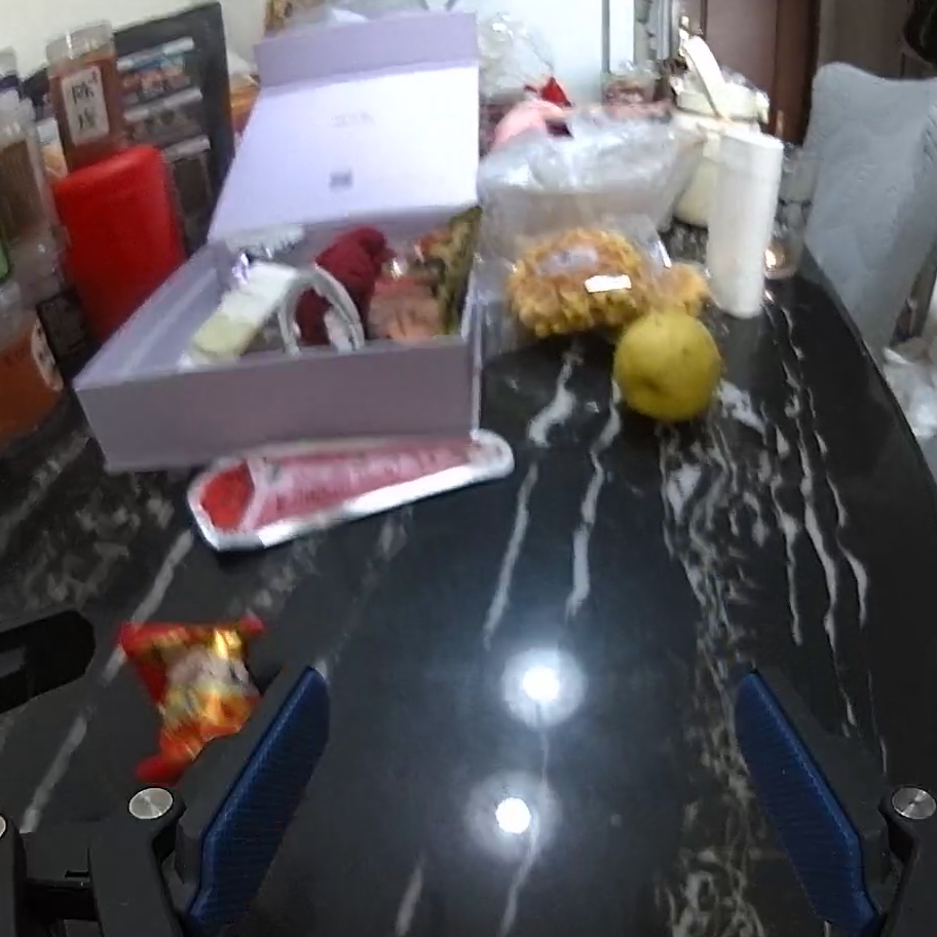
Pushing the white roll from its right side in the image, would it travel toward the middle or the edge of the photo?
the middle
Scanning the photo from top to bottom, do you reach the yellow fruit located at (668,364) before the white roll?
no
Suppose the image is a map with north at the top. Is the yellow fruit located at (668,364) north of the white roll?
no
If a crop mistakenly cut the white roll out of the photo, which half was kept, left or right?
left
